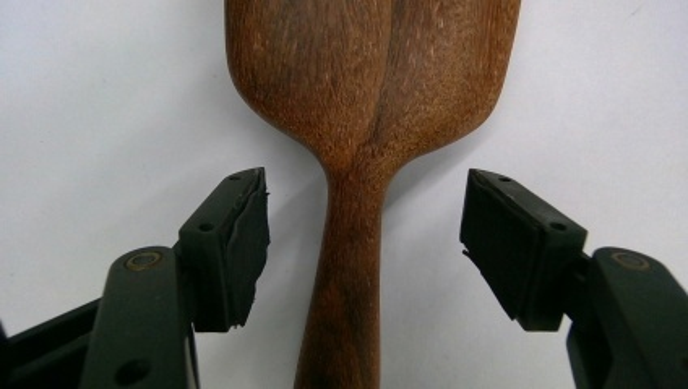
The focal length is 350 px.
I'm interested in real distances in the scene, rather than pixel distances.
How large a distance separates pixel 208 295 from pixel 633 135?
0.555 feet

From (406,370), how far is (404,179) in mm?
76

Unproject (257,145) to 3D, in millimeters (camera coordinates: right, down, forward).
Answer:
(-32, -18, 129)

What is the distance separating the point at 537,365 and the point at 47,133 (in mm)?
206

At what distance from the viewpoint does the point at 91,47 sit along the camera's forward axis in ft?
0.398

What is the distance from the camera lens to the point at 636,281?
2.40 inches

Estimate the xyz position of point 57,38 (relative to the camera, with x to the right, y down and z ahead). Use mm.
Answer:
(-98, -54, 120)

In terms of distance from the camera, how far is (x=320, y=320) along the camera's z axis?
4.34 inches

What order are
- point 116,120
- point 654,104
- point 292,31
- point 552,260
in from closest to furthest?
point 552,260 → point 292,31 → point 116,120 → point 654,104

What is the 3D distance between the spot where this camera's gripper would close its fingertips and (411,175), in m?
0.030

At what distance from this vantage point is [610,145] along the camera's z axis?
5.61 inches

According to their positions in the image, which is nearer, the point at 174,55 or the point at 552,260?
the point at 552,260

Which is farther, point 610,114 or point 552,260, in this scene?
point 610,114

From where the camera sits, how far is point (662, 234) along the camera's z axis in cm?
14.7

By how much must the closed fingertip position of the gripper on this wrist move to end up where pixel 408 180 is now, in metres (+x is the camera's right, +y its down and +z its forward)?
(0.015, -0.007, 0.023)

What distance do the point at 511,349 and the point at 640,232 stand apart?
0.073m

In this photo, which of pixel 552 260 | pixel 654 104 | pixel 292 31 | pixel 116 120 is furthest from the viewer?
pixel 654 104

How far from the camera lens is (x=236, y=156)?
128mm

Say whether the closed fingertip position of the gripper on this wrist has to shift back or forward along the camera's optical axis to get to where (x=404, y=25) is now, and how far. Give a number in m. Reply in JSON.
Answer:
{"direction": "back", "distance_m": 0.021}

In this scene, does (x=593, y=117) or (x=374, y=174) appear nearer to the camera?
(x=374, y=174)

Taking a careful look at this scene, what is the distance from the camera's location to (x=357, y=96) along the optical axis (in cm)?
9.4

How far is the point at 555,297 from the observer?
0.073 meters

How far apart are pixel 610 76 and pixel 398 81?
4.16 inches

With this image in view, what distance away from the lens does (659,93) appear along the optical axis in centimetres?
14.3

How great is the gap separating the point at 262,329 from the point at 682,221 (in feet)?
0.586

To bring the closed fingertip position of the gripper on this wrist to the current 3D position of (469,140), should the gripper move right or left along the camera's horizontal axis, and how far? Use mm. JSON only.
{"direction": "right", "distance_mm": 39}

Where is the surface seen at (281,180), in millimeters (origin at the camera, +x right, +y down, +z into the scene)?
(-23, -5, 130)
